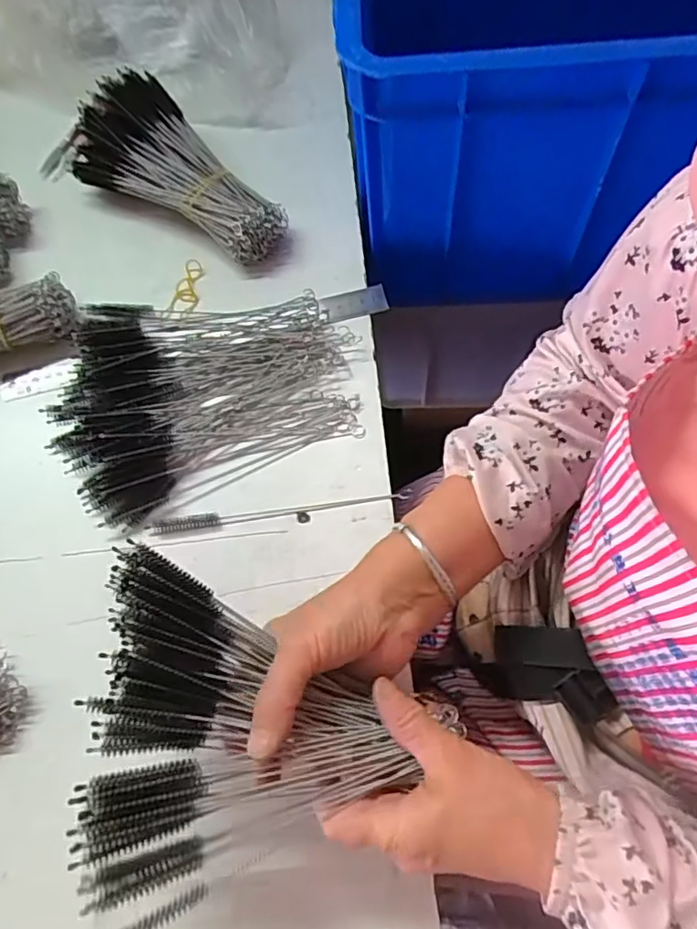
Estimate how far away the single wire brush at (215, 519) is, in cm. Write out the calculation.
Opposite edges: (153, 534), (419, 499)
True size parallel to the image plane ~ 20.0 cm
Size in the image = sqrt((419 - 153)**2 + (534 - 499)**2) = 268 px
Focal length ~ 590 px
Distance = focal length * true size / size in the image = 590 * 20.0 / 268 = 44.0 cm
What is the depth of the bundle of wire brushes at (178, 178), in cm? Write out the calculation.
Opposite edges: (79, 111), (287, 218)
True size parallel to the image plane ~ 20.9 cm
Size in the image = sqrt((287 - 79)**2 + (218 - 111)**2) = 234 px
Distance = focal length * true size / size in the image = 590 * 20.9 / 234 = 52.7 cm
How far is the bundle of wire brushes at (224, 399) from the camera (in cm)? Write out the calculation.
Opposite edges: (45, 408), (360, 408)
True size parallel to the image plane ~ 25.0 cm
Size in the image = 360 - 45 = 315 px
Distance = focal length * true size / size in the image = 590 * 25.0 / 315 = 46.8 cm
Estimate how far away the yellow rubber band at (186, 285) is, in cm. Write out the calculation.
Opposite edges: (195, 259), (175, 311)
True size parallel to the image plane ~ 4.8 cm
Size in the image = sqrt((195 - 175)**2 + (311 - 259)**2) = 56 px
Distance = focal length * true size / size in the image = 590 * 4.8 / 56 = 50.6 cm
